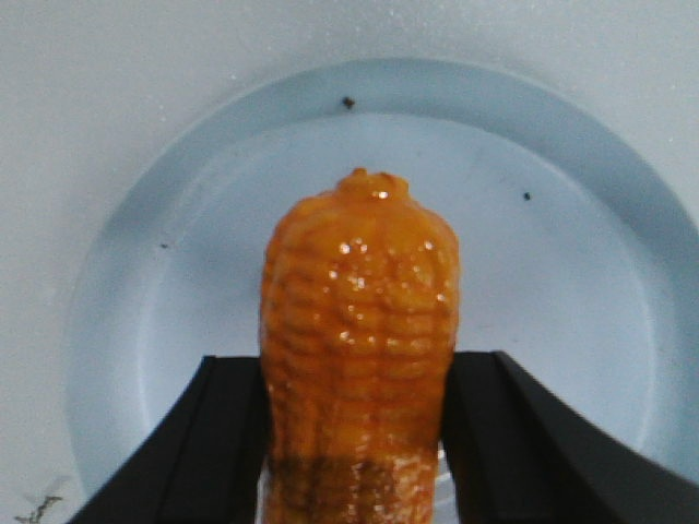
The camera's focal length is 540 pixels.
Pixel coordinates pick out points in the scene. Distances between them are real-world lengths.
dist the spot at pixel 150,476 to the spot at pixel 162,251: 102 mm
spatial distance the spot at pixel 321,56 to the spot at pixel 554,325: 111 mm
lens-to-spot at pixel 162,251 distance: 170 mm
the spot at pixel 554,325/the spot at pixel 185,495 closer to camera: the spot at pixel 185,495
